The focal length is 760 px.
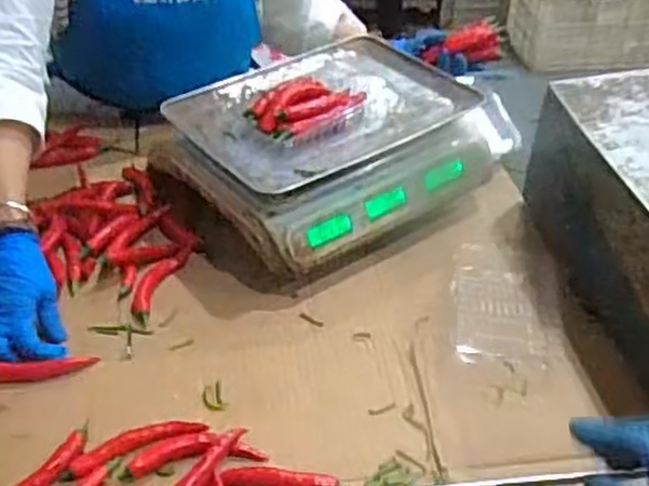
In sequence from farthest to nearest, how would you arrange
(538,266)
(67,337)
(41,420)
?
(538,266) → (67,337) → (41,420)

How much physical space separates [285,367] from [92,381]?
0.613 ft

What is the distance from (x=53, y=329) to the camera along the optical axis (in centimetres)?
76.7

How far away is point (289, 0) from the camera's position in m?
1.18

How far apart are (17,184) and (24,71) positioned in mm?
137

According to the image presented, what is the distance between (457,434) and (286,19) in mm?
748

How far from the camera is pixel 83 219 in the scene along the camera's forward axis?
898mm

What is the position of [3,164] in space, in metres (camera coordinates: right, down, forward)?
(-0.330, -0.081, 0.776)

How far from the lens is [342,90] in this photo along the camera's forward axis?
92.6 centimetres

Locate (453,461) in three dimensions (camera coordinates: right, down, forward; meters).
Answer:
(0.113, 0.193, 0.672)

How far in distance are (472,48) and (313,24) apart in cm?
25.1

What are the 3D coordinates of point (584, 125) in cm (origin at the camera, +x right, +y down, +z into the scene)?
(27.3, -12.3, 81.8)

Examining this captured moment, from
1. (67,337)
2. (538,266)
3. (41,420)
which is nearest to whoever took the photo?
(41,420)

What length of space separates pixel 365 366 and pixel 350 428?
78mm

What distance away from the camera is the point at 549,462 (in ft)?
2.15

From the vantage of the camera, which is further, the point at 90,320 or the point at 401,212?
the point at 401,212

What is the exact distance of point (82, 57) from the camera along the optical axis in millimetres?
1025

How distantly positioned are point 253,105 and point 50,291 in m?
0.31

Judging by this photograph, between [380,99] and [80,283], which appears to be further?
[380,99]

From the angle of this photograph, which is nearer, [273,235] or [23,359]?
[23,359]

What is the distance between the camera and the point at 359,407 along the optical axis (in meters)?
0.72

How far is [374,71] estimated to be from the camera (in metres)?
0.98

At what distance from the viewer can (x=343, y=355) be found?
0.77 m
